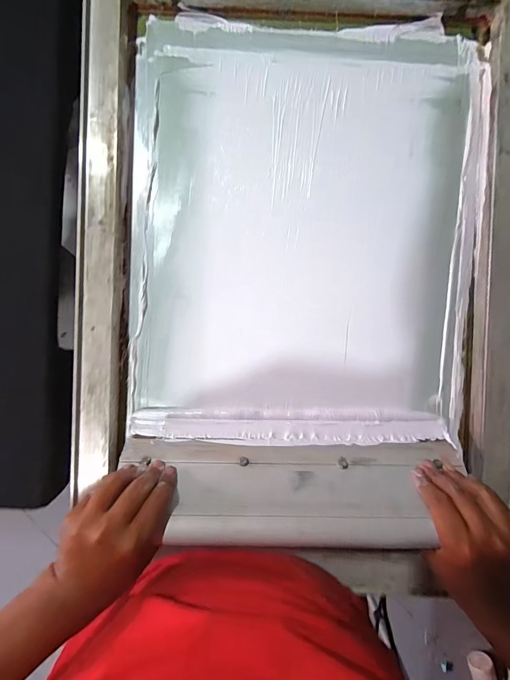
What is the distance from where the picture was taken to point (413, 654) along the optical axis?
1.362 meters

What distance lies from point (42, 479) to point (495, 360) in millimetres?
522

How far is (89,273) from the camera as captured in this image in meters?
0.370

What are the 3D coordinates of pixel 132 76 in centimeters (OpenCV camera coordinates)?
(-13.6, -29.2, 38.5)

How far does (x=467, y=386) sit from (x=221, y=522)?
306 millimetres

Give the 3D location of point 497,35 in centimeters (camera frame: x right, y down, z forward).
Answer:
(25.8, -32.4, 36.9)

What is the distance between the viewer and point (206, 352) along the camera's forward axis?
0.402 metres

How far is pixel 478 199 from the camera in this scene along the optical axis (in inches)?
15.41

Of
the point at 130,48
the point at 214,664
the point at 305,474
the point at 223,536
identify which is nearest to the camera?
the point at 214,664

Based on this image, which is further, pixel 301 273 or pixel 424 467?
pixel 301 273

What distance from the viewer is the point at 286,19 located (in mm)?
386

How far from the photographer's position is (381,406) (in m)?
0.389

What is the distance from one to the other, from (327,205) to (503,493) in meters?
0.371

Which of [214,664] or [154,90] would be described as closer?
[214,664]

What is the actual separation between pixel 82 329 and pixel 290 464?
261 mm

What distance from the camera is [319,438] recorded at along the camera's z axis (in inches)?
14.78

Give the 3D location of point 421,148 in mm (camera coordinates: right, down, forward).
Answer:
(188, -217, 392)

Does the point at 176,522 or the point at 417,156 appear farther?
the point at 417,156

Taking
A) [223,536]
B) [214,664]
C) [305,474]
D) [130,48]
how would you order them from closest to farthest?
[214,664] → [223,536] → [305,474] → [130,48]

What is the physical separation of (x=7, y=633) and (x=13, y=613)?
1.3cm

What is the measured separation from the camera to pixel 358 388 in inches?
15.52

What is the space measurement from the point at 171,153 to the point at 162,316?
0.184 meters

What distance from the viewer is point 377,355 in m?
0.391
